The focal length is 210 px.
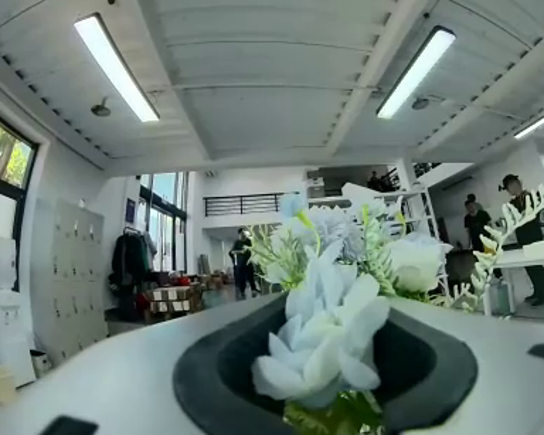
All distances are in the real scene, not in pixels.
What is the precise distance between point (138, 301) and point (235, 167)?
8.732ft

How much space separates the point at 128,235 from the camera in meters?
3.524

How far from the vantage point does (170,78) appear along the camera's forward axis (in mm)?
1622

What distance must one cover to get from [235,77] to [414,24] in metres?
1.733

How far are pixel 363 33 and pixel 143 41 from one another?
1.756 meters

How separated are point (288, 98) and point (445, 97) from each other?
83.28 inches

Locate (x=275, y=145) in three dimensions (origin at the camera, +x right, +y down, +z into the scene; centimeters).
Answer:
(3.2, -112.8, 324.8)

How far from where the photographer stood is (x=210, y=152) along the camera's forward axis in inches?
120.59

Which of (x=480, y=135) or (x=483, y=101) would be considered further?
(x=480, y=135)

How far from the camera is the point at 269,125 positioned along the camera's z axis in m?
2.710

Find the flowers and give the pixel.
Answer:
(336,332)

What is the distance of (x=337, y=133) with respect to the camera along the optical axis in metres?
2.732

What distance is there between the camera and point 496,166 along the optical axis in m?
3.150

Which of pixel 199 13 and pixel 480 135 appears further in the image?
pixel 480 135

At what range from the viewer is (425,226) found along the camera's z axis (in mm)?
2896

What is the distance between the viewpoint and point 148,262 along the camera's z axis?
144.64 inches

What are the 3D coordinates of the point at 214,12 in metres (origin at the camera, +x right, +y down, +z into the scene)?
(-0.508, -1.465, 1.164)

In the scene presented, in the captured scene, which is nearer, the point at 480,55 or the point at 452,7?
the point at 452,7
